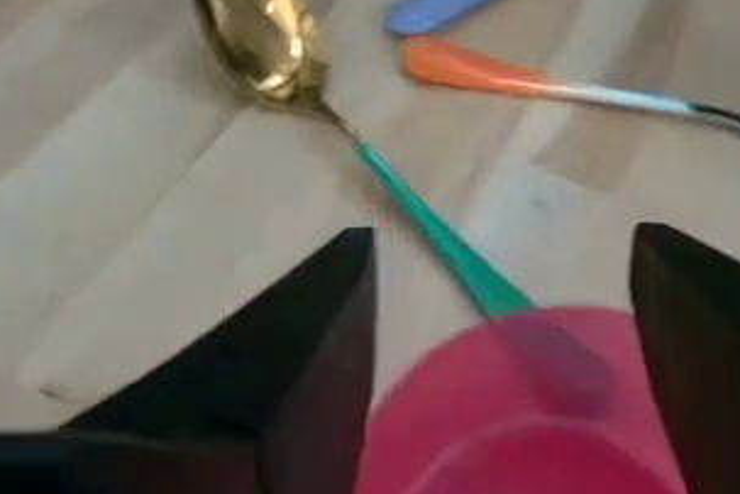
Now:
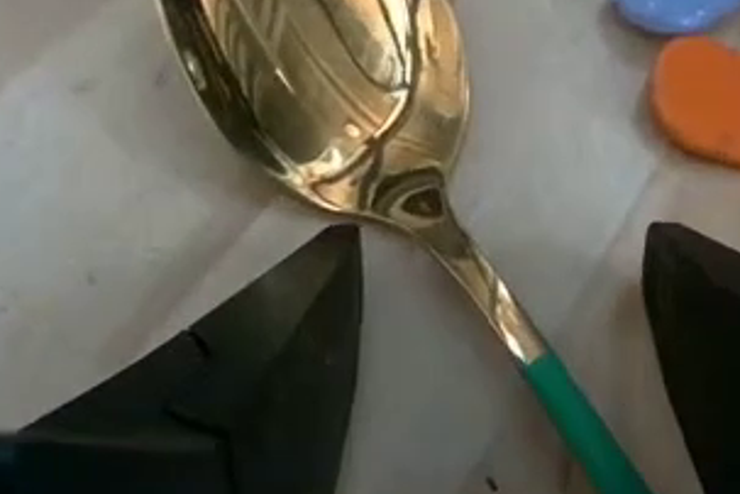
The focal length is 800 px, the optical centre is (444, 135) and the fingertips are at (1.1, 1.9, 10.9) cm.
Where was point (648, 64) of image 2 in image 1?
[402, 48]
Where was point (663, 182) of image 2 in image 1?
[412, 93]
